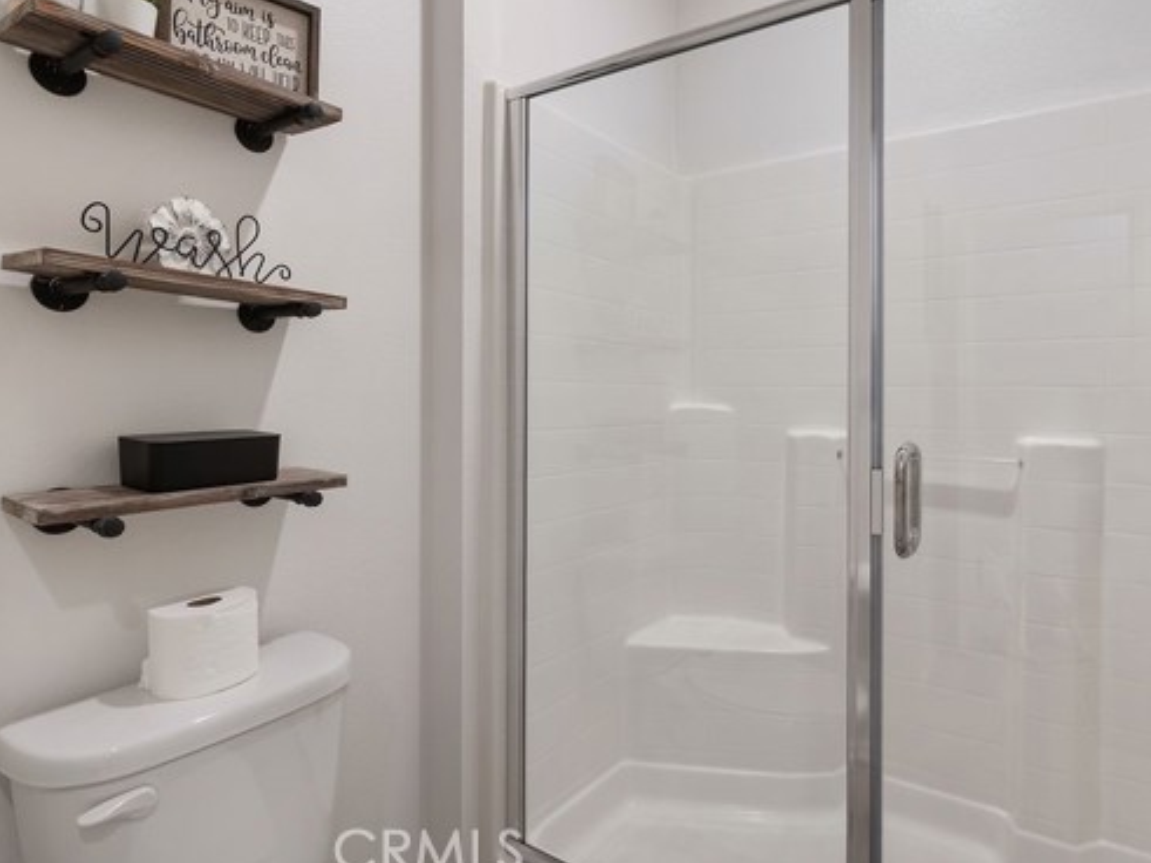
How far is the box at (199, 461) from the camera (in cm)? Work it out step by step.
Edges: (118, 464), (280, 457)
True size ≈ 25.7 cm
Size in pixels = √((280 − 118)² + (464 − 457)²) = 162 px
Focal length ≈ 670 px
Depth = focal length × true size ÷ size in pixels = 670 × 25.7 ÷ 162 = 106.3 cm
